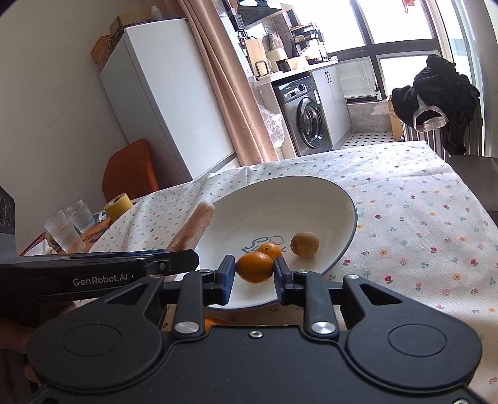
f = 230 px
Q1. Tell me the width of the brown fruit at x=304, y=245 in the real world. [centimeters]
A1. 2.8 centimeters

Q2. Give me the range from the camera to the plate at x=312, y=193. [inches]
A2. 10.8 inches

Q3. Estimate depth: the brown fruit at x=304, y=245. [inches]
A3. 8.4 inches

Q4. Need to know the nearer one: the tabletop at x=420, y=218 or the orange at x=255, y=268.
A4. the orange

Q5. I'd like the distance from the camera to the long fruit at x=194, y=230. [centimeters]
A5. 19.4 centimeters

